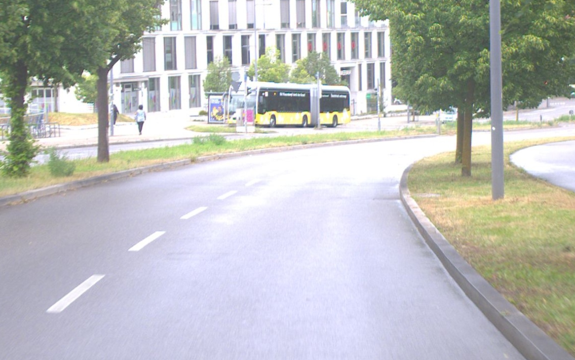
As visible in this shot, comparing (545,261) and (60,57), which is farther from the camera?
(60,57)

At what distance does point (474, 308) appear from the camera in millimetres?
13571

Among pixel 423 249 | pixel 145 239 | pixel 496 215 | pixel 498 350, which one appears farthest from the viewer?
pixel 496 215

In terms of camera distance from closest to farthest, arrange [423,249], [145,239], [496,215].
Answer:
[423,249] < [145,239] < [496,215]

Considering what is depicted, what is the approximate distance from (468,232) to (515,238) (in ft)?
3.54

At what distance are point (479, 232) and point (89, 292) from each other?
702 centimetres

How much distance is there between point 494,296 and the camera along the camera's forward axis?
13707 millimetres

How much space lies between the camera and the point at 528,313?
1217 cm

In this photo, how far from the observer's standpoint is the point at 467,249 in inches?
705

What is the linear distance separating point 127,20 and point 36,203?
1632 cm

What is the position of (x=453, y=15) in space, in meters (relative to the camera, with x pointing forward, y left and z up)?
(34.12, -3.27, 3.20)

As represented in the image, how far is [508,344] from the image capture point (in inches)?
444

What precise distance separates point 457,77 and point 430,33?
114cm

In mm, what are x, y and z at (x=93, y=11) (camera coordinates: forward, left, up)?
(35514, 3972, 3423)

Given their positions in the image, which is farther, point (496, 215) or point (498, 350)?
point (496, 215)

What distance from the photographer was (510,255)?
16.8 metres

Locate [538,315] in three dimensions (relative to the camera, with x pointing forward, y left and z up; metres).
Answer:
(12.29, -1.77, -0.95)

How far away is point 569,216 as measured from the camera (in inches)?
886

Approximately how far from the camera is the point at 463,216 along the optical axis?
2351 cm

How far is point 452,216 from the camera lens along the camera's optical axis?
23.5m

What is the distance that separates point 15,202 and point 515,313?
55.1 feet

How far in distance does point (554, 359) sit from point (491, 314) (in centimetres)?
322
